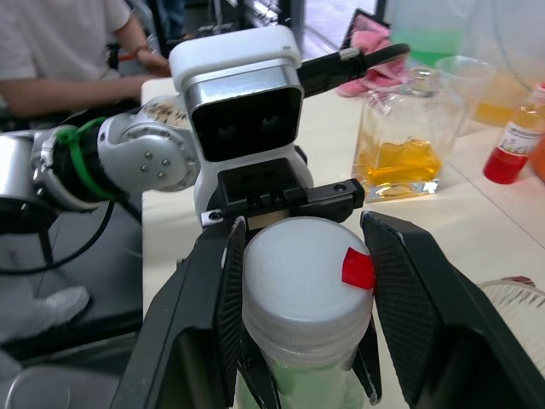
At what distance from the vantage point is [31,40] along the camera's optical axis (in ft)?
2.564

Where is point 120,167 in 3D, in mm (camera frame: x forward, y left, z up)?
(219, 101, 23)

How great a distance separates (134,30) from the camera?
3.075 feet

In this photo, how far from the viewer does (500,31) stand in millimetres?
476

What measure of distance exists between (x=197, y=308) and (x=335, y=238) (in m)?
0.052

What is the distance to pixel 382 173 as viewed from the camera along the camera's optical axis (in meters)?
0.371

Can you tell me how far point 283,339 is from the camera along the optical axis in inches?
3.40

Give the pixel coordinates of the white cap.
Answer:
(302, 276)

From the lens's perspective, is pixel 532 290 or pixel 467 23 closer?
pixel 532 290

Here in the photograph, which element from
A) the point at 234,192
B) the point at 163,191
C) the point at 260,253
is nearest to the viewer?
the point at 260,253

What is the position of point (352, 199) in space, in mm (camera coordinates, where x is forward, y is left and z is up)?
(142, -34, 1)

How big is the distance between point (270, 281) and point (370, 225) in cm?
3.1

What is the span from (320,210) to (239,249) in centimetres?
6.4

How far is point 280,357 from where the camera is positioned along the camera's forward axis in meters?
0.093

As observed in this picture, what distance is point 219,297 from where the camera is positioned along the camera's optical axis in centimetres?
6.2

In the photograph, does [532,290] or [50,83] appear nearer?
[532,290]

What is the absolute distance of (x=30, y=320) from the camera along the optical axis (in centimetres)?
86.3

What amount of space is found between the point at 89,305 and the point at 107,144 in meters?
0.985
